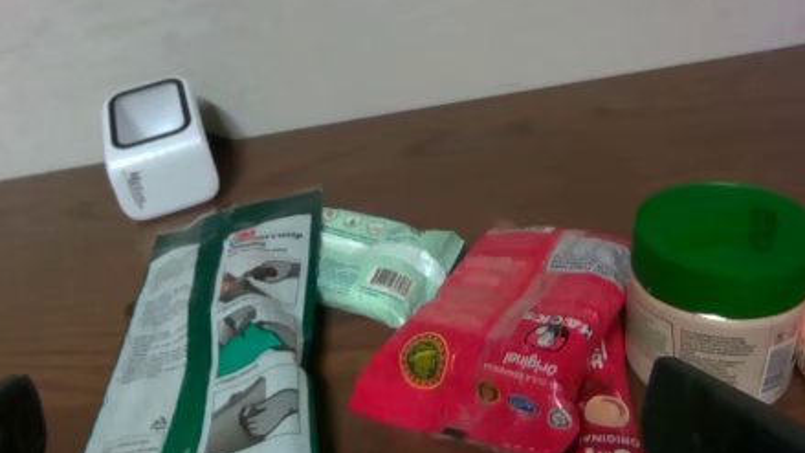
The red sachet @ (474, 376): how far in front of the fingers, along the direction the hand points, in cm? Say it as you would aloud.
Fourteen centimetres.
What advance is still needed to bring the fingertips level with the packet @ (200, 452), in cm? Say it as you would aloud.
Thirteen centimetres.
how much do i slide the jaws over and up or down so they're lined up on the packet @ (200, 452)
Answer in cm. Say it as you would aloud.
Left: six centimetres; down: fifteen centimetres.
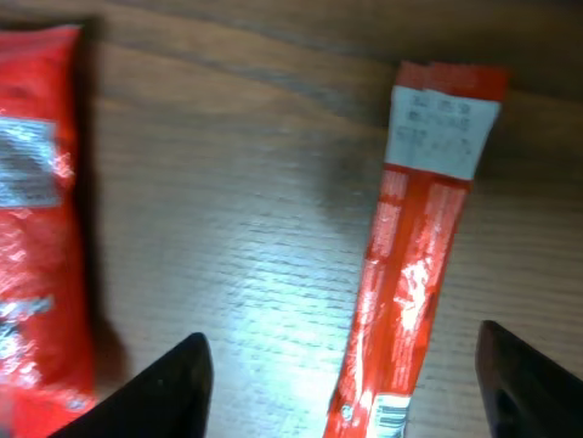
The red snack pouch @ (20, 365): how far in front of the fingers, along the direction the hand points, in cm? Say it as you would aloud.
Three centimetres.
how much do i slide the jaws over and up or down so they're lined up on the red snack pouch @ (20, 365)
Answer in cm. Say it as you would aloud.
Left: eleven centimetres; down: four centimetres.
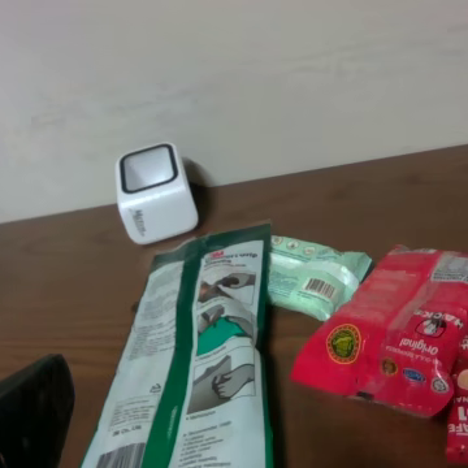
The packet @ (183, 420): how far in front of the fingers, along the direction the hand points, in cm? Say it as you would aloud.
Twelve centimetres.
how much do i slide the jaws over and up or down so they're lined up on the packet @ (183, 420)
Answer in cm. Say it as you would aloud.
Left: six centimetres; down: fifteen centimetres.
